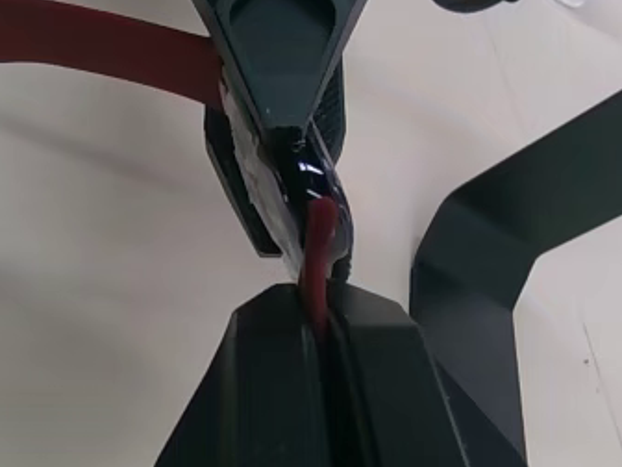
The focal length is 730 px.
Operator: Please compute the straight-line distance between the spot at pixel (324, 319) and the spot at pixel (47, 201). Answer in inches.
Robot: Looks like 5.0 in.
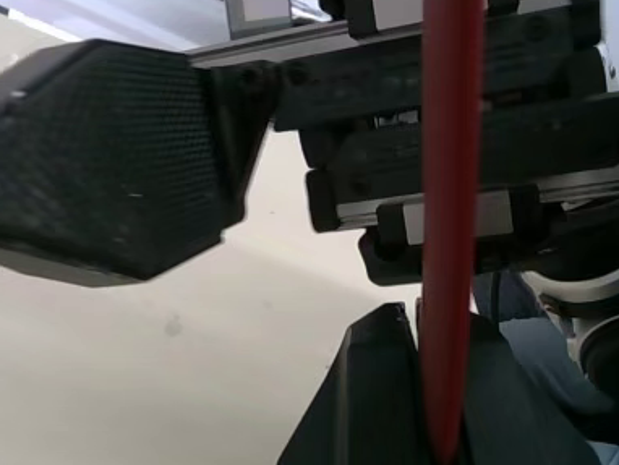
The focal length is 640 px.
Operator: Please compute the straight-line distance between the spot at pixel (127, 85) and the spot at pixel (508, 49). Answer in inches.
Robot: Looks like 2.3 in.
